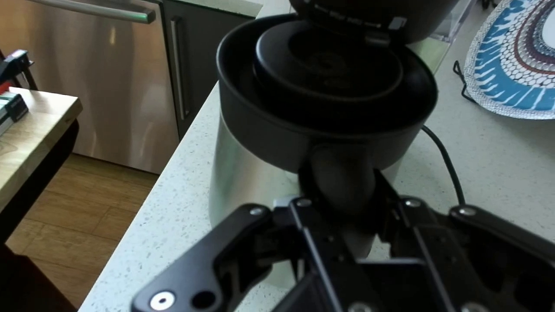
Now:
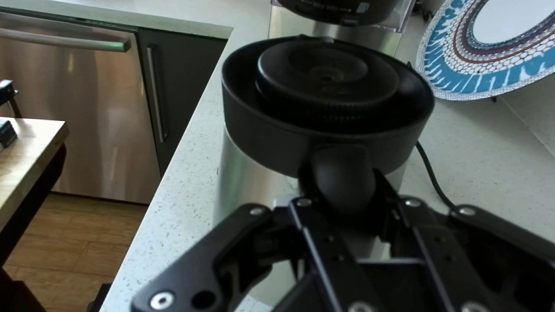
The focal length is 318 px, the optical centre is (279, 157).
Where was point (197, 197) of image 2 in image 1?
[188, 211]
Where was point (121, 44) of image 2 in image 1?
[145, 15]
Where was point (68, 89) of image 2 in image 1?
[93, 57]
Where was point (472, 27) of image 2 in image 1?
[542, 26]
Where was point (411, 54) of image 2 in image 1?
[461, 51]
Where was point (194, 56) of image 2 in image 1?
[220, 33]
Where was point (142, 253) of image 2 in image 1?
[117, 274]
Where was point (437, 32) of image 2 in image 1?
[496, 27]
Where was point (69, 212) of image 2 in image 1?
[93, 176]
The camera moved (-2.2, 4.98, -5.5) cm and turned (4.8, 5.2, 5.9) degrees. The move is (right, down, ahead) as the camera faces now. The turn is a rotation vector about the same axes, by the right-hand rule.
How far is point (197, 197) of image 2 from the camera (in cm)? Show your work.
Match in image 1: (188, 211)
Lens distortion: small
With the camera's turn undone = (188, 211) rotated by (-4.8, -5.2, -5.9) degrees = (162, 252)
Parallax in y = 252 - 197 = 55 px
Pixels from centre = 252 - 157 = 95 px
Depth = (focal length * move down - pixels from centre * move ahead) / parallax = (318 * 4.98 - 95 * (-5.5)) / 55 = (1583.64 - (-522.5)) / 55 = 2106.14 / 55 = 38.3 cm
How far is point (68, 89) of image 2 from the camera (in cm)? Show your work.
Match in image 1: (93, 57)
Lens distortion: small
With the camera's turn undone = (93, 57) rotated by (-4.8, -5.2, -5.9) degrees = (48, 102)
Parallax in x = 48 - 68 = -20 px
Pixels from centre = 48 - 279 = -231 px
Depth = (focal length * move right - pixels from centre * move ahead) / parallax = (318 * (-2.2) - (-231) * (-5.5)) / (-20) = (-699.6 - 1270.5) / (-20) = -1970.1 / (-20) = 98.5 cm
